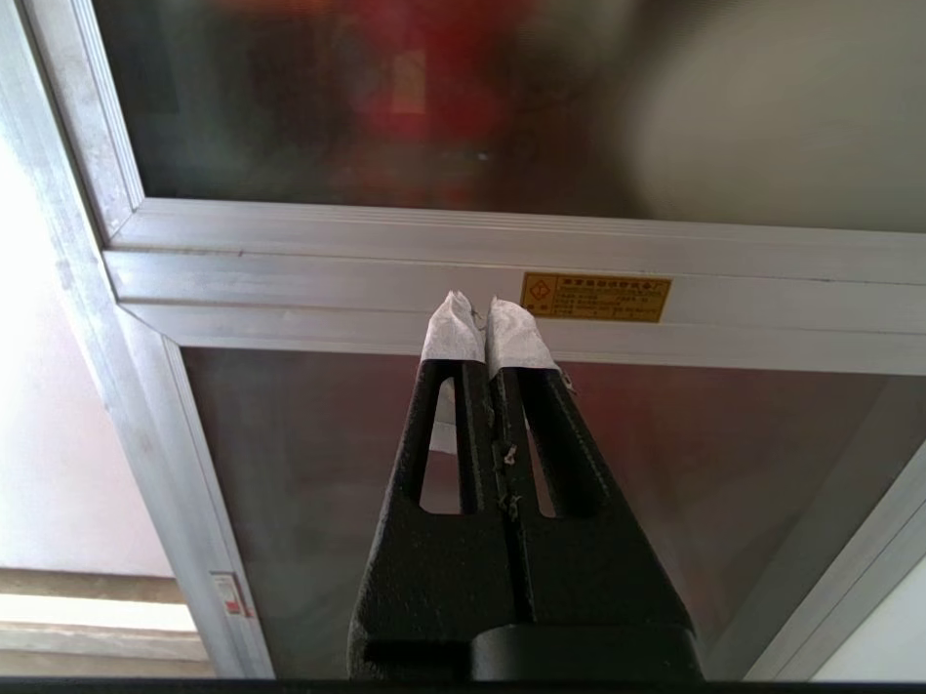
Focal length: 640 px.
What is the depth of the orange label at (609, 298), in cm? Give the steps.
True span: about 9.1 cm
Opposite edges: (521, 294), (666, 301)
Span in the image = sqrt((666 - 521)^2 + (301 - 294)^2) = 145 px
Depth = focal length * true span / span in the image = 640 * 9.1 / 145 = 40.2 cm
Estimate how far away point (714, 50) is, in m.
0.317
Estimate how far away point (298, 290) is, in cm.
40.1
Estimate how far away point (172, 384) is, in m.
0.459
